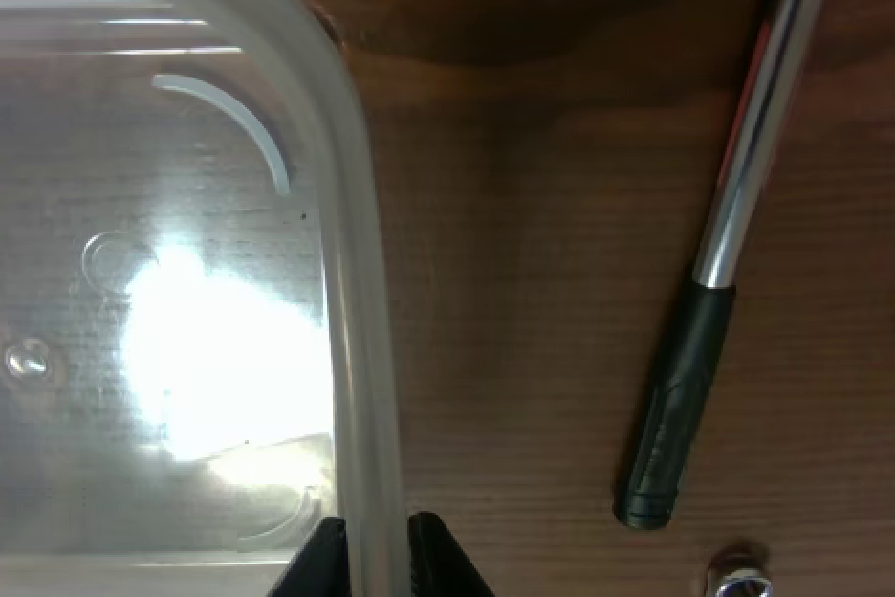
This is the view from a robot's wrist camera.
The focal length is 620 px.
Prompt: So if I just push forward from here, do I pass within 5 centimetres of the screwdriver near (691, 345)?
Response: no

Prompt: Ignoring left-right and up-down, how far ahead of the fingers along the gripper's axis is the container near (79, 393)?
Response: The gripper's remaining advance to be level with the container is 8.2 centimetres.

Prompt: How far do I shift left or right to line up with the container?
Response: The side offset from the fingertips to the container works out to 8.3 centimetres to the left.

